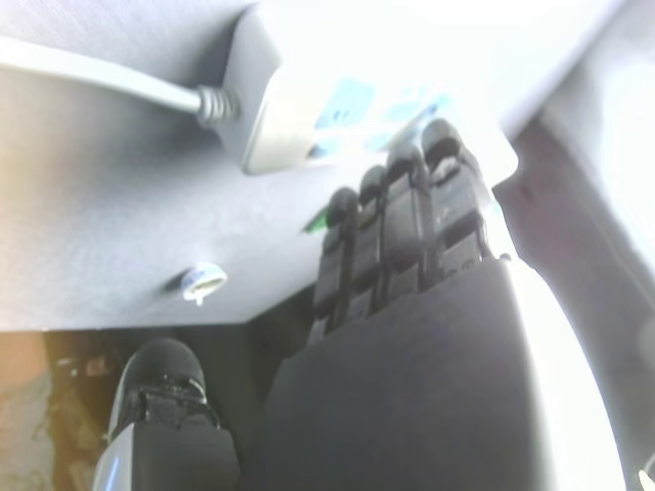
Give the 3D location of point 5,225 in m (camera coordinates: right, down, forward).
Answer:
(-0.161, -0.017, 0.153)

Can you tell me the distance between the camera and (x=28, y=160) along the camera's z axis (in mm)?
131

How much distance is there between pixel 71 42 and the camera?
102 mm

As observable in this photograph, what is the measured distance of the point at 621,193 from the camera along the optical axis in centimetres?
49.1

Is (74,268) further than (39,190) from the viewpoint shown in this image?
Yes

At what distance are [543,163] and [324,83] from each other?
0.548 metres

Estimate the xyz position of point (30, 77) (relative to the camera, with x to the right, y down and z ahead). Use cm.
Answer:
(-10.4, -6.0, 10.6)

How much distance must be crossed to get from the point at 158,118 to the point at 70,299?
0.587 feet

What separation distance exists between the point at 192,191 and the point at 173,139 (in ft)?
0.165

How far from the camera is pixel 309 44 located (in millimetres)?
126

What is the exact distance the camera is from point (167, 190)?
197 mm

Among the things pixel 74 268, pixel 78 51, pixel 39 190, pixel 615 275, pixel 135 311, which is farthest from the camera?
pixel 615 275

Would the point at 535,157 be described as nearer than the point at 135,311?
No

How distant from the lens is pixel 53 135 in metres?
0.128

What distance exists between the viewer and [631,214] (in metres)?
0.488

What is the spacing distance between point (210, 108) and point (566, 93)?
513mm

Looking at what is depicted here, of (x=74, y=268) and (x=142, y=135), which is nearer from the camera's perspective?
(x=142, y=135)

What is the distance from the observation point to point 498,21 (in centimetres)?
22.9

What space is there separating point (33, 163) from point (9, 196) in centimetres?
2.3

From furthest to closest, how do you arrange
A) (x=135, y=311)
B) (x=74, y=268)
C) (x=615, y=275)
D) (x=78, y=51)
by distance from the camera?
(x=615, y=275) > (x=135, y=311) > (x=74, y=268) > (x=78, y=51)

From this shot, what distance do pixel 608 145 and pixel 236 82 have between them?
0.541 meters

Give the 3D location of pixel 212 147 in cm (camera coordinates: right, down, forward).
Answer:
(-7.6, -6.2, 18.5)

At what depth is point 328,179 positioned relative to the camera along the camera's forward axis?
1.014 ft
